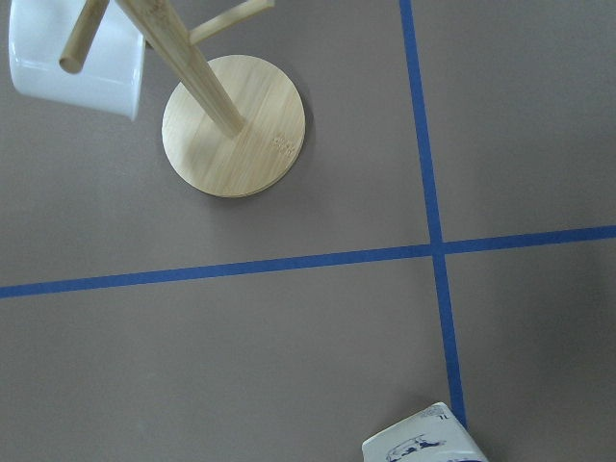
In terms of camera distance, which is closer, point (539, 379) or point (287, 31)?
point (539, 379)

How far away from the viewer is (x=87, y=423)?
1.236 ft

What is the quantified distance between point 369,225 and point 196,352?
7.07 inches

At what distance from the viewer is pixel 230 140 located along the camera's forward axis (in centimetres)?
38.2

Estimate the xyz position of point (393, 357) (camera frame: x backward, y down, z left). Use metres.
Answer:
(-0.359, 0.100, -0.068)

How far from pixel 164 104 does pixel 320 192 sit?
0.545ft

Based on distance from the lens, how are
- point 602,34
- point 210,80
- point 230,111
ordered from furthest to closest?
point 602,34 → point 230,111 → point 210,80

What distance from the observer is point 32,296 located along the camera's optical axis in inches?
15.59

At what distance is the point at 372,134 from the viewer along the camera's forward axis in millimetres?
384

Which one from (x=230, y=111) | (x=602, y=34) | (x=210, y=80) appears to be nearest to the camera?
(x=210, y=80)

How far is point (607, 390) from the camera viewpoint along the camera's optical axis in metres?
0.34

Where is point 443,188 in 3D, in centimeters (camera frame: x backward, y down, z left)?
(-37.2, -3.7, -11.3)

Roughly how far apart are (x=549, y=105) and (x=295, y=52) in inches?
8.74

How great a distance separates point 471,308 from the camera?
14.11 inches

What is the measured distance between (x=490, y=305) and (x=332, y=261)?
13.1cm

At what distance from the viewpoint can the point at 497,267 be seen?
36.0cm

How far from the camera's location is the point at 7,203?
41.1 centimetres

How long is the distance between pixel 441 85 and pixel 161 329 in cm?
31.8

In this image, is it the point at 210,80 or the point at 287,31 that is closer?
the point at 210,80

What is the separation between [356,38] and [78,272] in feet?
1.06

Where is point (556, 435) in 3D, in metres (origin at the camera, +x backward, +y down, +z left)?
(-0.341, 0.155, -0.191)

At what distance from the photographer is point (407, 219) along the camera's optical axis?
372 mm

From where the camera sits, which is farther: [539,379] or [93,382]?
[93,382]
